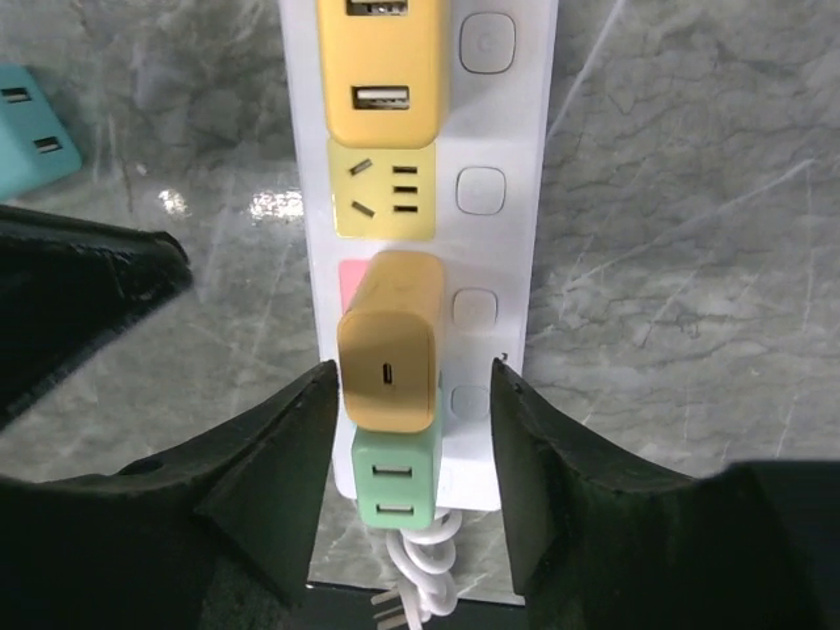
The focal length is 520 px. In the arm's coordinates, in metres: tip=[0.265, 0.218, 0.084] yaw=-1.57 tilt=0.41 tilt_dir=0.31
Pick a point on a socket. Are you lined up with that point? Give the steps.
Socket: pixel (505, 131)
Where the gripper would land: (411, 376)
Gap right in the picture: about 0.023 m
Gap up in the picture: about 0.062 m
Picture right, in the arm's axes = (cos(yaw), sin(yaw)) = (cos(-1.57), sin(-1.57)) = (0.001, -1.000)
Picture up, in the arm's axes = (-sin(yaw), cos(yaw)) = (1.000, 0.001)
Move = gap right * picture right + gap up * picture up = 0.023 * (0.001, -1.000) + 0.062 * (1.000, 0.001) = (0.062, -0.023) m
New position = tip + move = (0.265, 0.218) + (0.062, -0.023) = (0.327, 0.195) m
Distance to move = sqrt(0.062^2 + (-0.023)^2) = 0.066 m
Lined up (within 0.02 m)? 0.066 >= 0.02, so no
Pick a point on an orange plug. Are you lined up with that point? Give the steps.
Orange plug: pixel (389, 349)
Where the gripper would land: (411, 376)
Gap right in the picture: about -0.005 m
Gap up in the picture: about 0.010 m
Picture right, in the arm's axes = (cos(yaw), sin(yaw)) = (cos(-1.57), sin(-1.57)) = (0.001, -1.000)
Picture up, in the arm's axes = (-sin(yaw), cos(yaw)) = (1.000, 0.001)
Move = gap right * picture right + gap up * picture up = -0.005 * (0.001, -1.000) + 0.010 * (1.000, 0.001) = (0.010, 0.005) m
New position = tip + move = (0.265, 0.218) + (0.010, 0.005) = (0.275, 0.223) m
Distance to move = sqrt(0.010^2 + 0.005^2) = 0.011 m
Lined up (within 0.02 m)? 0.011 < 0.02, so yes
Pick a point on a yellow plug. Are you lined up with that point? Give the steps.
Yellow plug: pixel (379, 66)
Where the gripper would land: (411, 376)
Gap right in the picture: about -0.003 m
Gap up in the picture: about 0.082 m
Picture right, in the arm's axes = (cos(yaw), sin(yaw)) = (cos(-1.57), sin(-1.57)) = (0.001, -1.000)
Picture up, in the arm's axes = (-sin(yaw), cos(yaw)) = (1.000, 0.001)
Move = gap right * picture right + gap up * picture up = -0.003 * (0.001, -1.000) + 0.082 * (1.000, 0.001) = (0.082, 0.003) m
New position = tip + move = (0.265, 0.218) + (0.082, 0.003) = (0.347, 0.221) m
Distance to move = sqrt(0.082^2 + 0.003^2) = 0.082 m
Lined up (within 0.02 m)? 0.082 >= 0.02, so no
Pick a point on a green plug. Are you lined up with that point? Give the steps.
Green plug: pixel (390, 478)
Where the gripper would land: (411, 376)
Gap right in the picture: about -0.006 m
Gap up in the picture: about -0.036 m
Picture right, in the arm's axes = (cos(yaw), sin(yaw)) = (cos(-1.57), sin(-1.57)) = (0.001, -1.000)
Picture up, in the arm's axes = (-sin(yaw), cos(yaw)) = (1.000, 0.001)
Move = gap right * picture right + gap up * picture up = -0.006 * (0.001, -1.000) + (-0.036) * (1.000, 0.001) = (-0.036, 0.006) m
New position = tip + move = (0.265, 0.218) + (-0.036, 0.006) = (0.229, 0.224) m
Distance to move = sqrt((-0.036)^2 + 0.006^2) = 0.036 m
Lined up (within 0.02 m)? 0.036 >= 0.02, so no
